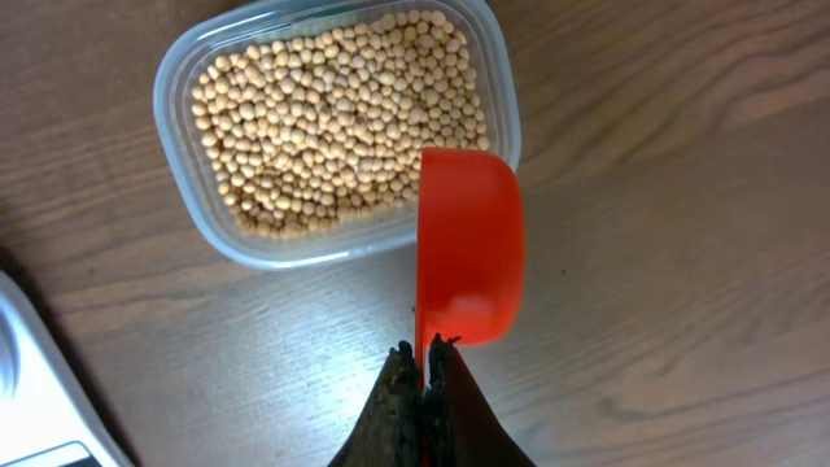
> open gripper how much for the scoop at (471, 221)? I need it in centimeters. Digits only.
3
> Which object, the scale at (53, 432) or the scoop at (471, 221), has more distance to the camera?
scale
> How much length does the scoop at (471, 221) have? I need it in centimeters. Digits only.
5
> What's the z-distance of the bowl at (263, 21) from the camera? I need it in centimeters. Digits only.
18
